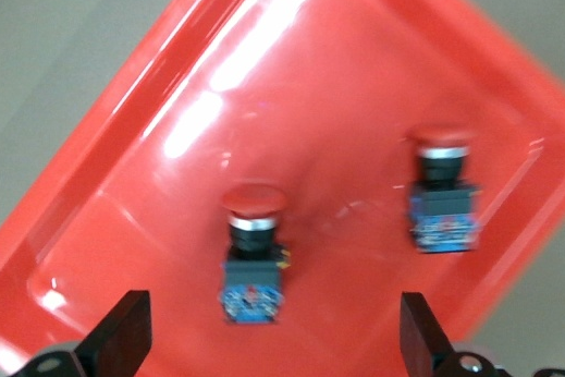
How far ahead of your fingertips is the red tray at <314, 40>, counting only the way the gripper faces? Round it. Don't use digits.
eleven centimetres

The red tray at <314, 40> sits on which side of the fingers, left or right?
right

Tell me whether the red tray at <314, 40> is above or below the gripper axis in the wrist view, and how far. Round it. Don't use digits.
twelve centimetres up

